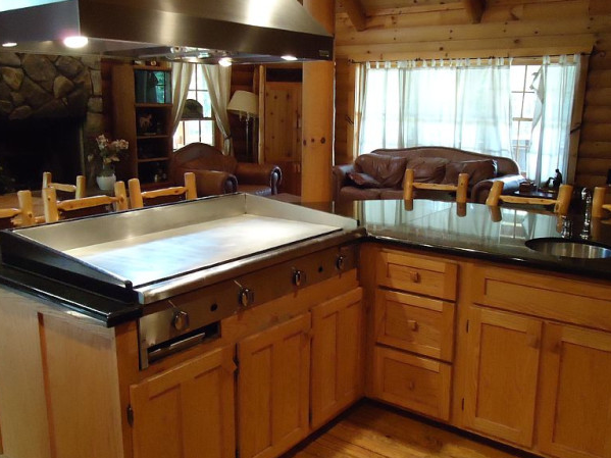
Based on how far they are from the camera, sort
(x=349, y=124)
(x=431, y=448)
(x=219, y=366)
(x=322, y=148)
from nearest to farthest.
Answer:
(x=219, y=366) → (x=431, y=448) → (x=322, y=148) → (x=349, y=124)

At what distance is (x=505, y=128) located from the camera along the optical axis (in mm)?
6803

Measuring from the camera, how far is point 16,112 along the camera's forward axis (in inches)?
226

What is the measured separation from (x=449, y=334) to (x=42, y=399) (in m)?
1.55

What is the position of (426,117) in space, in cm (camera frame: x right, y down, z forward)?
(147, -134, 738)

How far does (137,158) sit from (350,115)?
9.56 ft

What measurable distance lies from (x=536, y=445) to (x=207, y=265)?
1493 millimetres

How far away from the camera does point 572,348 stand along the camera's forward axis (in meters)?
2.24

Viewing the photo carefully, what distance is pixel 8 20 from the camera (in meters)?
1.60

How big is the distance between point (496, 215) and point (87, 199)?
2.01 meters

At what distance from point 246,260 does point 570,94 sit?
5367mm

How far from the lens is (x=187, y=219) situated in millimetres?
2690

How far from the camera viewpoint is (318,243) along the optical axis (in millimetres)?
2370

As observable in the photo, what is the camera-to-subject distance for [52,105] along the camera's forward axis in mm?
5948

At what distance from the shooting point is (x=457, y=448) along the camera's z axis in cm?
257

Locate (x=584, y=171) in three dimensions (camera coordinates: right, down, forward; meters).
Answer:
(2.93, -0.60, 6.40)

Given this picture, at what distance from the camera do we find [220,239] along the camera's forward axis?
2425 mm

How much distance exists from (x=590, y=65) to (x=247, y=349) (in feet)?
18.0

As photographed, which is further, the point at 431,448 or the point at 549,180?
the point at 549,180

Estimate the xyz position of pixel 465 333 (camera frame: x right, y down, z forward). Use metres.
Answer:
(0.66, 0.43, 2.50)

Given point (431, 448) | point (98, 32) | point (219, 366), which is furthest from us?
point (431, 448)

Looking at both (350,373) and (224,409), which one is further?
(350,373)

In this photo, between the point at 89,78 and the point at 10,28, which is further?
the point at 89,78
